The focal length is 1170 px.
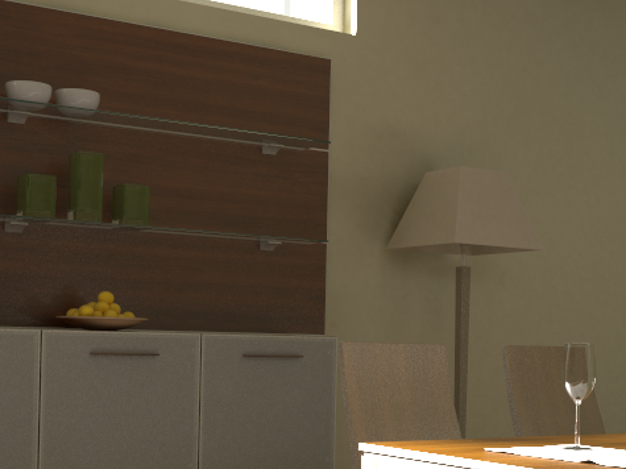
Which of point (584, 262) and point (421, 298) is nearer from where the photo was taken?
point (421, 298)

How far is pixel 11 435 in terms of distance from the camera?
4.00 meters

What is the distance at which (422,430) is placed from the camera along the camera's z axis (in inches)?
124

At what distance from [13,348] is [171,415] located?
0.64m

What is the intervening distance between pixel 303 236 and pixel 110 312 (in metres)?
1.11

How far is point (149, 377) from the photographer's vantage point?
4.28 meters

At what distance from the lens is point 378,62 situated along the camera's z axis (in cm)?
540

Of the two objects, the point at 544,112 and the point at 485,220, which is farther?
the point at 544,112

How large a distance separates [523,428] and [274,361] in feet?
4.74

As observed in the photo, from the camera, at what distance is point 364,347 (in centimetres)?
313

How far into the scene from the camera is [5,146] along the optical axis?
4.41m

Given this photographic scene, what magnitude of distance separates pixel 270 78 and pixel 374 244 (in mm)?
887

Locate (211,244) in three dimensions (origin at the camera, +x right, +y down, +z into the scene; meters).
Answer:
(-0.42, 0.04, 4.84)

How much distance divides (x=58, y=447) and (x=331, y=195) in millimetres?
1752

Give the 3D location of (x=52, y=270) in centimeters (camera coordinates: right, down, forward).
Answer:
(-99, 14, 447)

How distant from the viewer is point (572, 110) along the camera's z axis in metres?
6.02

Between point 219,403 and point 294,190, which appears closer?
point 219,403

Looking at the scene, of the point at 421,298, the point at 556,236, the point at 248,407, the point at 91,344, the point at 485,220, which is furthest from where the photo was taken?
the point at 556,236

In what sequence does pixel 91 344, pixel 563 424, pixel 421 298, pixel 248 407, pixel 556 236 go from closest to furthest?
pixel 563 424
pixel 91 344
pixel 248 407
pixel 421 298
pixel 556 236

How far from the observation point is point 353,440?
3.02m

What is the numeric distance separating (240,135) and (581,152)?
6.98 ft

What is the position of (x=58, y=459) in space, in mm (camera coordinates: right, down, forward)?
(-892, 788, 4080)

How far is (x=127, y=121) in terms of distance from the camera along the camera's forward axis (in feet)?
14.8
